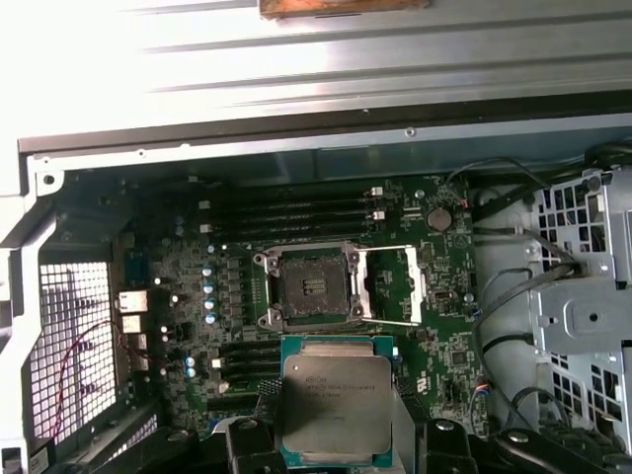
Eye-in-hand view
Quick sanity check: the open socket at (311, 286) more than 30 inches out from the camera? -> No.
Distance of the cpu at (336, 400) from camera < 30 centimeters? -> Yes.
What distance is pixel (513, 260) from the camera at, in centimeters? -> 35.8
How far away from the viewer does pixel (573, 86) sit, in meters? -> 0.366
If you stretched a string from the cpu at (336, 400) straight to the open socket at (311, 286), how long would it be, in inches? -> 7.5
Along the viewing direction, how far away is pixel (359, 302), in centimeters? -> 34.0
